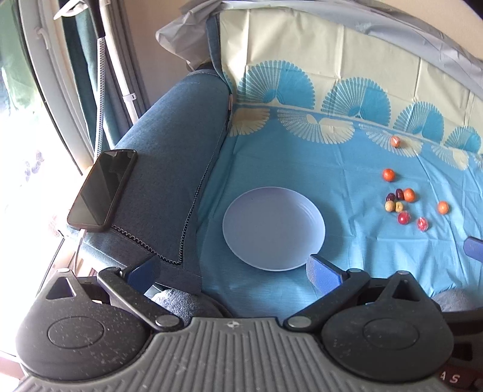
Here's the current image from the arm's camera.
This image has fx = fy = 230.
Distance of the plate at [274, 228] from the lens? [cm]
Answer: about 42.7 cm
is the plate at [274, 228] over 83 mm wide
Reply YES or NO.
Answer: YES
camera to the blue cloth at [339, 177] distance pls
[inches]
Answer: about 20.6 in
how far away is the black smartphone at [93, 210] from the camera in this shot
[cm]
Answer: about 26.8 cm
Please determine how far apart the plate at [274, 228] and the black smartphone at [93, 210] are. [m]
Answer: about 0.318 m
